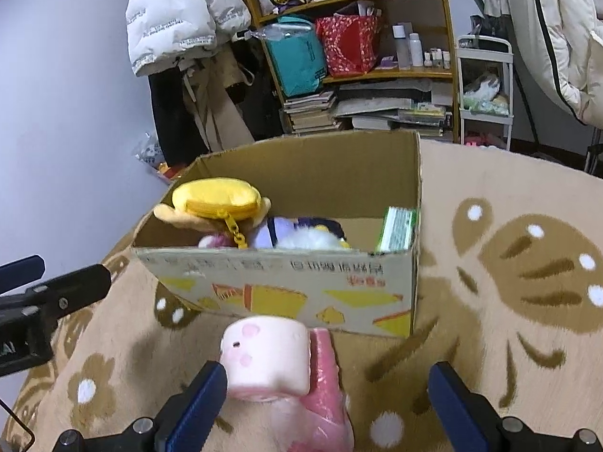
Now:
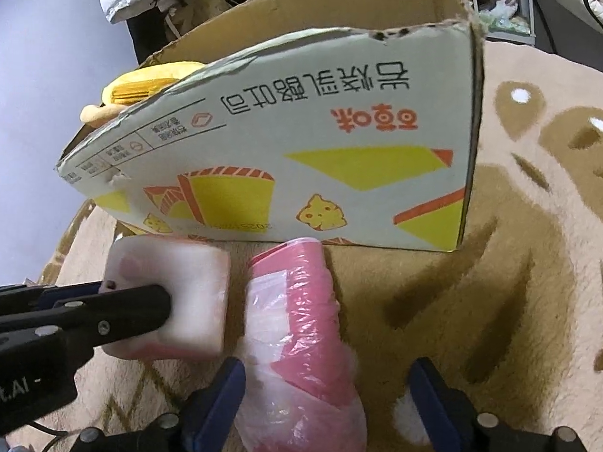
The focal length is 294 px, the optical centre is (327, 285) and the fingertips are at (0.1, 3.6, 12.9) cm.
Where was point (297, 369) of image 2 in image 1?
[314, 402]
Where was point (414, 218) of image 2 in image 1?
[384, 321]
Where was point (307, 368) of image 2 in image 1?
[320, 402]
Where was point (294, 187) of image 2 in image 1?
[318, 302]
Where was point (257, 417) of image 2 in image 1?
[289, 429]
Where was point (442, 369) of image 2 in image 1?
[399, 406]
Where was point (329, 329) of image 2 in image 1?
[333, 381]
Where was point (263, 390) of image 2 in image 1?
[293, 414]
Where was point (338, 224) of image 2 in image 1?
[340, 321]
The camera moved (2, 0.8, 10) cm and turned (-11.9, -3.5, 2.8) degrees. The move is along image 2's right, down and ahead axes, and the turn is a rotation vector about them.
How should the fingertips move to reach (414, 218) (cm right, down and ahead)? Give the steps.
In image 1: (384, 321)
Lens distortion: too large to triangulate
Estimated depth ~ 11.9 cm
Right of the camera ~ 3.7 cm
Down from the camera ~ -2.8 cm
Offset = (right, down, depth) - fingertips = (3.7, -2.8, 11.9) - (0.1, 3.6, 12.9) = (3.6, -6.4, -1.0) cm
Would the fingertips close on that exact spot? no
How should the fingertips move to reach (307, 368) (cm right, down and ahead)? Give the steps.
In image 1: (320, 402)
Lens distortion: small
With the camera's turn undone = (320, 402) rotated by (11.9, 3.5, -2.8) degrees = (342, 336)
Parallax in x = 342 - 307 = 35 px
Pixels from centre = 342 - 327 = 15 px
Depth = (focal length * move right - pixels from centre * move ahead) / parallax = (294 * 2 - 15 * 10) / 35 = (588 - 150) / 35 = 438 / 35 = 12.5 cm
Right of the camera = (x - centre x) * depth / focal length = (307 - 327) * 12.5 / 294 = -0.9 cm
Down from the camera = (y - centre y) * depth / focal length = (368 - 285) * 12.5 / 294 = 3.5 cm
Offset = (right, down, depth) - fingertips = (-0.9, 3.5, 12.5) - (0.1, 3.6, 12.9) = (-1.0, -0.1, -0.4) cm
Would the fingertips close on that exact spot? yes
